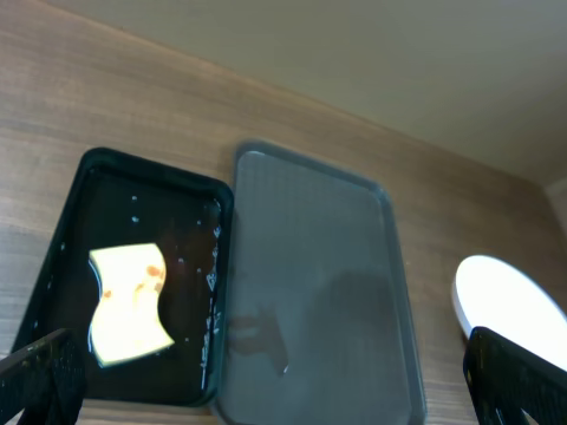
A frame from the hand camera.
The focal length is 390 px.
Input: If I wanted my jaws lined up with the glossy black tub near (73, 236), how far would I slide sideways?
Output: Centering the tool tip on the glossy black tub near (73, 236) calls for a sideways translation of 22.0 centimetres left.
Input: Fingertips to the yellow sponge near (128, 303), what's the distance?
Output: The separation between the fingertips and the yellow sponge near (128, 303) measures 32.8 centimetres.
